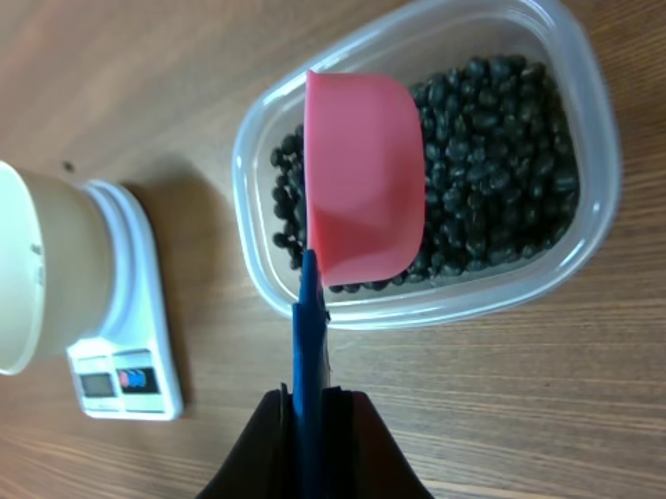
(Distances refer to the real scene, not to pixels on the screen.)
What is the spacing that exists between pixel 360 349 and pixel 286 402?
0.196 m

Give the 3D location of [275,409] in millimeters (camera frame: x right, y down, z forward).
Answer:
(-10, 29, 80)

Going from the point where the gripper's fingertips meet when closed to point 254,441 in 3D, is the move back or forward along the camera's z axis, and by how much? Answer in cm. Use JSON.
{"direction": "back", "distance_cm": 2.5}

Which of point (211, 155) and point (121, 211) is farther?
point (121, 211)

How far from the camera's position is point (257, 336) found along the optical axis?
32.5 cm

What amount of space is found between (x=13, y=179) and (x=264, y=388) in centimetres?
26.7

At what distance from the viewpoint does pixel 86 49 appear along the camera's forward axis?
45.4 cm

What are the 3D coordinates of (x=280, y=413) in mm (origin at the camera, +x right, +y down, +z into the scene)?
(-9, 29, 80)

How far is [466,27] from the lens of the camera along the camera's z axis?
0.564ft

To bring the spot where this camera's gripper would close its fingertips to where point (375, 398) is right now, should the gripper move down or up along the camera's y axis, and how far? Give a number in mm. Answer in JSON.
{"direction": "down", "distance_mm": 55}

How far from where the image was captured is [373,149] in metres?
0.127

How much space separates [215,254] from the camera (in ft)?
1.141

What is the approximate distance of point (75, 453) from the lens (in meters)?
0.498

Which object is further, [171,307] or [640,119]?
[171,307]

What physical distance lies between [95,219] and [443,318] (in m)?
0.296

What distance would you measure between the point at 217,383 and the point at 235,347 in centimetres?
3.9

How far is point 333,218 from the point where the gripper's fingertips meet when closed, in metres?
0.053

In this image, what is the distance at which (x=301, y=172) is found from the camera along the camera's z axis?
228mm

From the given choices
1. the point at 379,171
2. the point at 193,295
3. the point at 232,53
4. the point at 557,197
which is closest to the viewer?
the point at 379,171

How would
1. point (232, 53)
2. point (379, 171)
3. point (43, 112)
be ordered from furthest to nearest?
point (43, 112), point (232, 53), point (379, 171)

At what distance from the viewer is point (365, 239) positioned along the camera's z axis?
0.420 feet

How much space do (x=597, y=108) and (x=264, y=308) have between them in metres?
0.238

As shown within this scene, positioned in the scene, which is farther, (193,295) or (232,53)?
(193,295)

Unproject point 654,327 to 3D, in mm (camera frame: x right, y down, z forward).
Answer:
(135, 33, 192)

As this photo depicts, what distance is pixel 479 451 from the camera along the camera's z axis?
0.772 ft

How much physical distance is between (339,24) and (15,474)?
0.714 meters

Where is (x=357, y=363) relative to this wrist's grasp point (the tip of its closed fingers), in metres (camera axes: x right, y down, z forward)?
(0.018, 0.035, 0.181)
